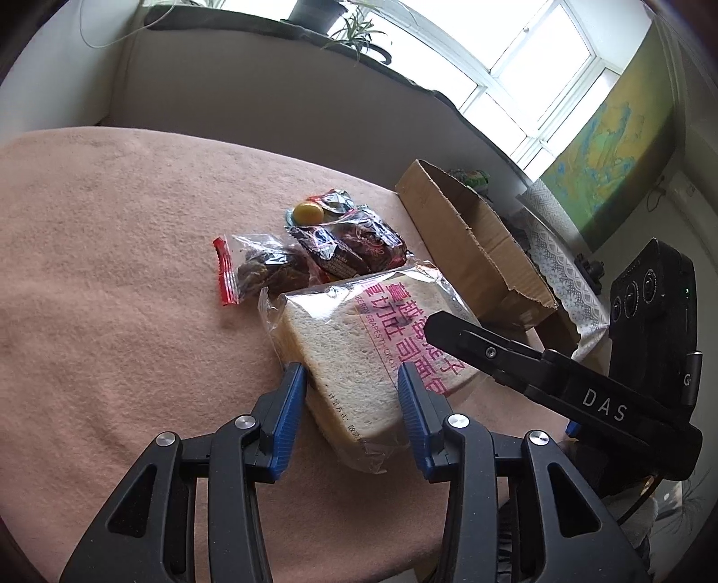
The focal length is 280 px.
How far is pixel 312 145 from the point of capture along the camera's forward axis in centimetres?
69.6

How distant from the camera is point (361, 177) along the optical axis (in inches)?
32.93

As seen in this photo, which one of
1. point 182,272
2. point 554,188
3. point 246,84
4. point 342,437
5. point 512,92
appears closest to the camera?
point 342,437

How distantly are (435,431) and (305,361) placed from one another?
0.207 ft

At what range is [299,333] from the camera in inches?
4.75

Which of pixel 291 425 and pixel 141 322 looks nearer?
pixel 291 425

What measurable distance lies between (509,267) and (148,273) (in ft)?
1.461

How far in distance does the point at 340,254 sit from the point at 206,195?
132 millimetres

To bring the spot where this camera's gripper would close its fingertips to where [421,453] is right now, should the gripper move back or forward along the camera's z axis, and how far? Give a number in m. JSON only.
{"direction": "back", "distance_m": 0.057}

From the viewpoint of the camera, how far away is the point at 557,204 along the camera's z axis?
42.75 inches

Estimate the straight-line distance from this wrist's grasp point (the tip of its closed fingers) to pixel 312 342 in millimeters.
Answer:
26

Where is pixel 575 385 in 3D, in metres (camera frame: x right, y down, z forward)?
(0.077, 0.030, 0.069)

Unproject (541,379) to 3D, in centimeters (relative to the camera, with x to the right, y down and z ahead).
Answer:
(6.6, 2.9, 7.8)

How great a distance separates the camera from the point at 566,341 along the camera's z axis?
1.114 meters

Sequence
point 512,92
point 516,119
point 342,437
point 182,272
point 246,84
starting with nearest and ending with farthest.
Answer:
point 342,437, point 182,272, point 246,84, point 512,92, point 516,119

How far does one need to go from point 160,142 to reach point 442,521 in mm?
419

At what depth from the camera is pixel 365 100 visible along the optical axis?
618mm

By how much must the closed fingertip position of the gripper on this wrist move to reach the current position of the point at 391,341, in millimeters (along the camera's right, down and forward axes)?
(19, -13, 2)

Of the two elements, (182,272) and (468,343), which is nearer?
(468,343)

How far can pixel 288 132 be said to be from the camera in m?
0.643

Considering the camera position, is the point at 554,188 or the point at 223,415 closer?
the point at 223,415

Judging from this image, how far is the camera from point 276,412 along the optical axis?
0.081 m

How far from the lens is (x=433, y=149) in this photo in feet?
2.613

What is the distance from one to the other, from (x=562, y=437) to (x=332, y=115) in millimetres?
847

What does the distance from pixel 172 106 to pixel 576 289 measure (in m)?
1.526

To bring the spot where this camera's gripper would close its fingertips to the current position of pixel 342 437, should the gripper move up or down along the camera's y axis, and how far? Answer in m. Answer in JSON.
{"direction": "down", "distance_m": 0.024}

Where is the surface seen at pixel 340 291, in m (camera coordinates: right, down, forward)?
(-0.006, -0.003, 0.141)
